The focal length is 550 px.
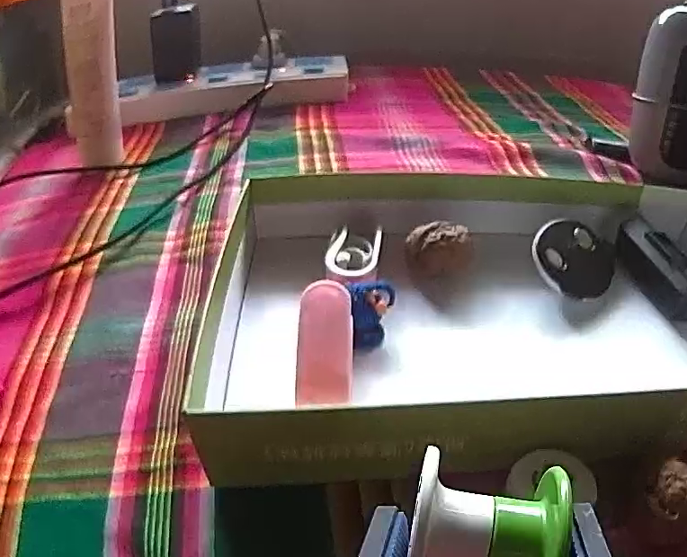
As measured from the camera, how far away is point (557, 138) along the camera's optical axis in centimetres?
40.5

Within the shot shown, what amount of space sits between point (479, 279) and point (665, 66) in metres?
0.212

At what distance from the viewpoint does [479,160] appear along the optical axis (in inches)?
14.15

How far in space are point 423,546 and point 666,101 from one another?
33.8 cm

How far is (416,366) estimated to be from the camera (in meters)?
0.204

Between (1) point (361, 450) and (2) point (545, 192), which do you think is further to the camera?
(2) point (545, 192)

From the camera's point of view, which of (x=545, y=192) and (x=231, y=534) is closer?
(x=231, y=534)

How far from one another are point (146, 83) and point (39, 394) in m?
0.345

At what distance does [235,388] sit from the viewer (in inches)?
7.80

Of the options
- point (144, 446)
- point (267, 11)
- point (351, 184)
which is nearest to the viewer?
point (144, 446)

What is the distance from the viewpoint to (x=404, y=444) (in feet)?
0.501

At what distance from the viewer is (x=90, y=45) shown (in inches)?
12.80

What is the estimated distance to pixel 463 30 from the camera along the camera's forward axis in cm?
60.6

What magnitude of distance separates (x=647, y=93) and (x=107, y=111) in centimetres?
36.5

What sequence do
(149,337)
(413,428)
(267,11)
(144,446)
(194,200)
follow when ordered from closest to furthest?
(413,428) → (144,446) → (149,337) → (194,200) → (267,11)

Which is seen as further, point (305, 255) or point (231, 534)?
point (305, 255)

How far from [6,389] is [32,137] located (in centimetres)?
36.2

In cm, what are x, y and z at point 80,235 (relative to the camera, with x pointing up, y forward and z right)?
(3.0, 29.8, -15.4)

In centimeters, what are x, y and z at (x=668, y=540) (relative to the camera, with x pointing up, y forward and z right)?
(-7.4, 12.6, 9.2)

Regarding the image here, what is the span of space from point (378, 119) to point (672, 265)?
0.864 feet

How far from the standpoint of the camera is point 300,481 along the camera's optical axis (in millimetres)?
163

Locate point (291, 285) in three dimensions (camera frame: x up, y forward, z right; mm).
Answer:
(-3, 247, -23)

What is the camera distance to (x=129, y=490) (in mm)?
167
